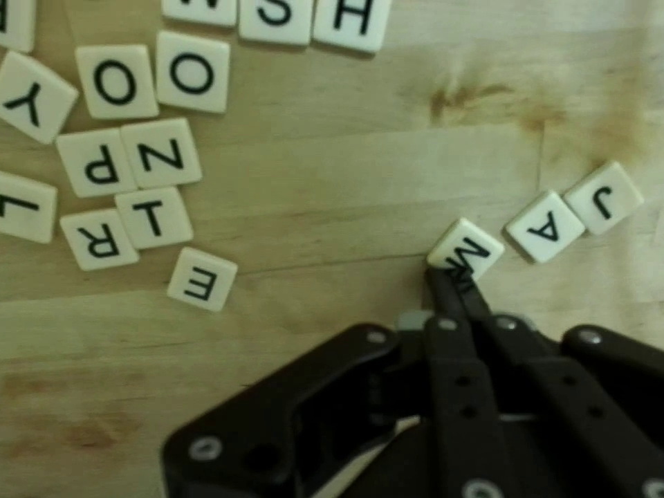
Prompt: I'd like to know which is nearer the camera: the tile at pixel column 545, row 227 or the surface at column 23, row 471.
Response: The tile at pixel column 545, row 227 is the nearer one.

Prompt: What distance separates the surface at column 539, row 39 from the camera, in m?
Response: Roughly 0.139 m.

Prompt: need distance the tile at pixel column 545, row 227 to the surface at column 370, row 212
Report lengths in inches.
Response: Somewhere around 2.2 in.

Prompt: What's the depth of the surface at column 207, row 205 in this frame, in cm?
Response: 16.0 cm.

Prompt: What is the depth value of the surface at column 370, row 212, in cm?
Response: Close to 16.2 cm.

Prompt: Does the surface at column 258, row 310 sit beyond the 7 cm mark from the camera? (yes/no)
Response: Yes

